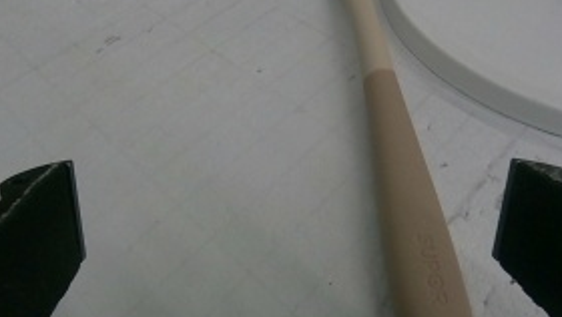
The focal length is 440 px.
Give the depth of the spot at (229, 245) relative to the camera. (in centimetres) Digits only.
16.0

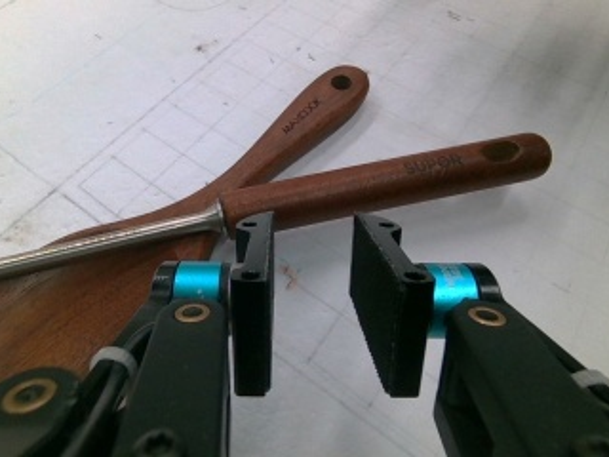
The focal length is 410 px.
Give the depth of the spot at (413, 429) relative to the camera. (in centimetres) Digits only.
13.5

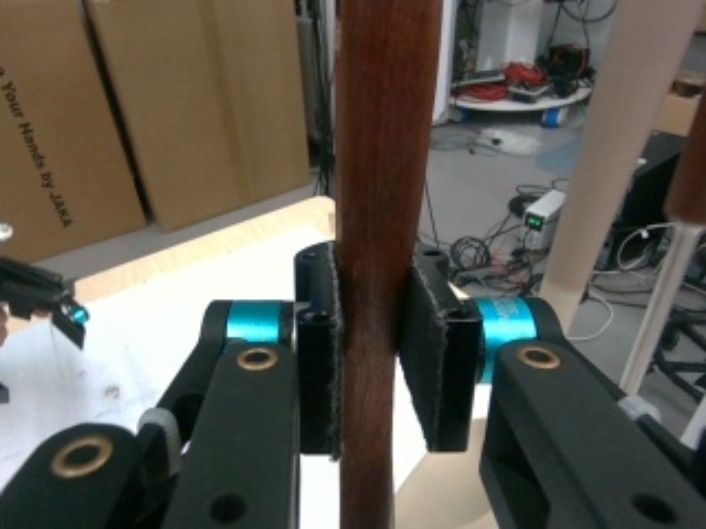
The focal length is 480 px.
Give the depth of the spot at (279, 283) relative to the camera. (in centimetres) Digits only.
63.5

